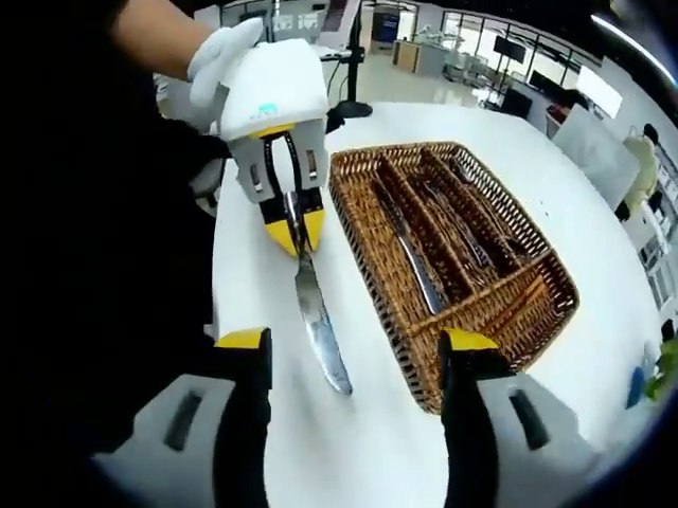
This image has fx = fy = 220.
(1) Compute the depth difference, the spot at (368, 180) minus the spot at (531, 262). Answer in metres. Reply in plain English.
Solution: Looks like 0.137 metres.
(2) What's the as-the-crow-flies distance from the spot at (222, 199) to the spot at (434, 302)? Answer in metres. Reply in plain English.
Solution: Around 0.340 metres, point to point.
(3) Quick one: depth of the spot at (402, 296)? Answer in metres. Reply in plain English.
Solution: Approximately 0.233 metres.
